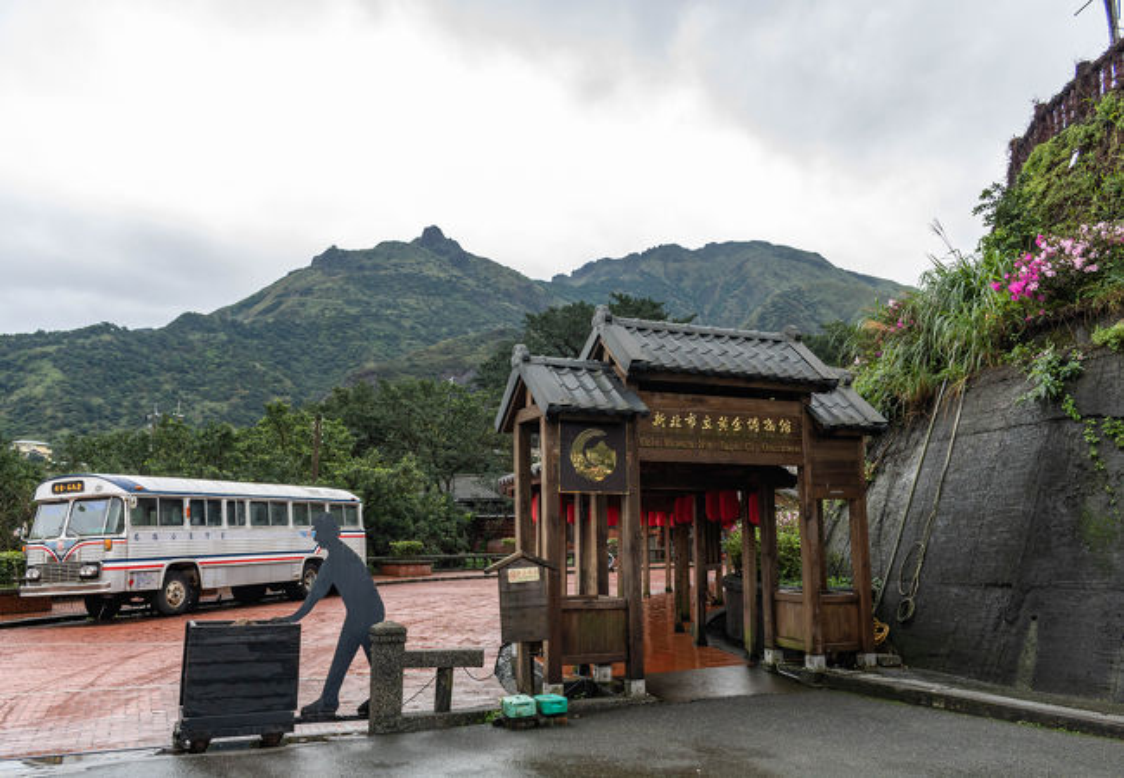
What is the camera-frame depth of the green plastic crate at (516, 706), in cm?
707.8
